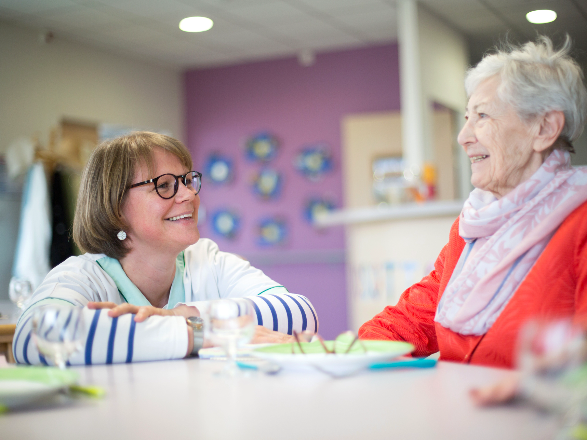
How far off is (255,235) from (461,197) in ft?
6.74

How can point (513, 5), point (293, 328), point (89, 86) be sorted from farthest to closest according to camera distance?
1. point (89, 86)
2. point (513, 5)
3. point (293, 328)

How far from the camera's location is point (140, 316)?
4.13ft

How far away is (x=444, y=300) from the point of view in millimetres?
1381

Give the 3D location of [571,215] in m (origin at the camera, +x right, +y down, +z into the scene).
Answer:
(0.55, -0.01, 1.21)

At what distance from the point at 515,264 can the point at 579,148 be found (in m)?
0.57

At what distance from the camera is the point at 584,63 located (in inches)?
68.7

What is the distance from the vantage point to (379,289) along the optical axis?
12.5 feet

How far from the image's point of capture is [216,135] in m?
6.39

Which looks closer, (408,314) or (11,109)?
(408,314)

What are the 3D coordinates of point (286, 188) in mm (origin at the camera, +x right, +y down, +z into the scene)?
(-66, -304, 5994)

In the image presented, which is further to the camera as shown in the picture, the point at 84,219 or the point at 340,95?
the point at 340,95

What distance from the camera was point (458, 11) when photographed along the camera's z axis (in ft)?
15.8

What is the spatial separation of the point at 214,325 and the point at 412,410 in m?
0.41

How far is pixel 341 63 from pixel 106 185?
4.54 metres

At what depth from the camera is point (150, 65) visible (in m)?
6.24

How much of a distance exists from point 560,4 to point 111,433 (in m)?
4.71

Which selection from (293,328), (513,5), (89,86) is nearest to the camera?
(293,328)

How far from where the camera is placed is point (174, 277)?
176 centimetres

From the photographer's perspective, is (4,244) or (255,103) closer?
(4,244)

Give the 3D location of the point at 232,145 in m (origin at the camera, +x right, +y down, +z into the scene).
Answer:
(-0.62, -0.76, 6.29)

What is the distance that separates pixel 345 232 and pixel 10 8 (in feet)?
10.8

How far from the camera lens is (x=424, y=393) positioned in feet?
2.78
